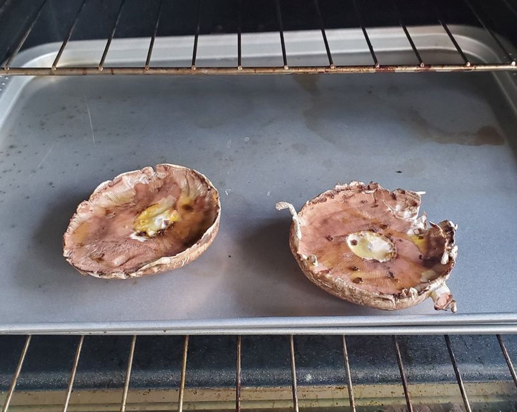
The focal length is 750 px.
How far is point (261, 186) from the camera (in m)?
0.586
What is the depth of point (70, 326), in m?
0.482
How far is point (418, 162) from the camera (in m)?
0.600
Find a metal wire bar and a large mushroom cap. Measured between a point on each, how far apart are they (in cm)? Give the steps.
Metal wire bar: pixel (253, 70), depth ≈ 54.7 cm
Large mushroom cap: pixel (374, 247), depth ≈ 51.0 cm
Offset across the image ≈ 15.1 cm
Depth offset = 54.7 − 51.0 = 3.7 cm
Total distance = √(offset across the image² + depth offset²) = √(15.1² + 3.7²) = 15.5 cm
